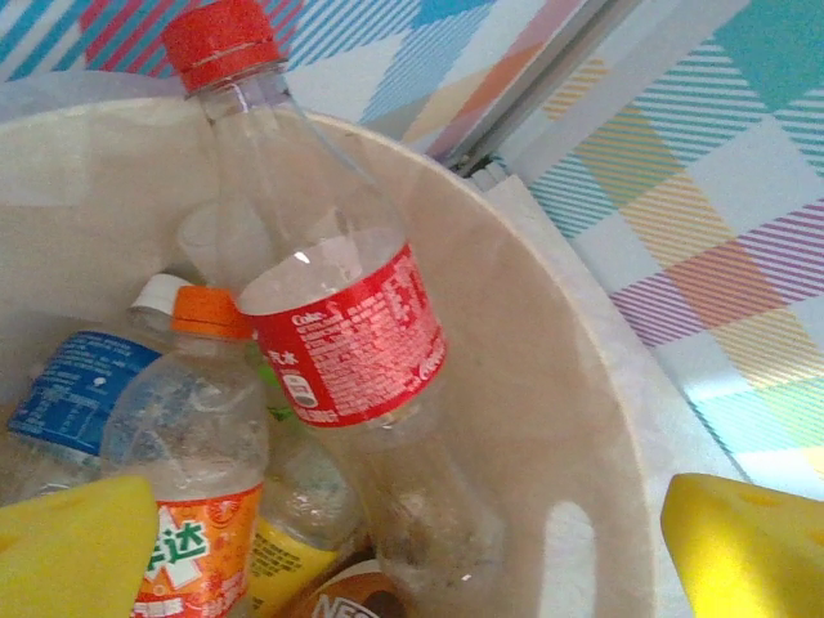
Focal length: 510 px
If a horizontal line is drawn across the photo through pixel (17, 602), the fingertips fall above it.
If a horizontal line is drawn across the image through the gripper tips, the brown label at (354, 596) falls below it.
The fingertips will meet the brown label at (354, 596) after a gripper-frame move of 2.3 cm left, 13.7 cm down and 7.5 cm forward.
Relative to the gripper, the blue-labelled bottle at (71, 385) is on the left.
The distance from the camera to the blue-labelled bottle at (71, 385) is 19.7 cm.
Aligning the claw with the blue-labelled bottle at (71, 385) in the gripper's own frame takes 13.2 cm left and 4.1 cm down.
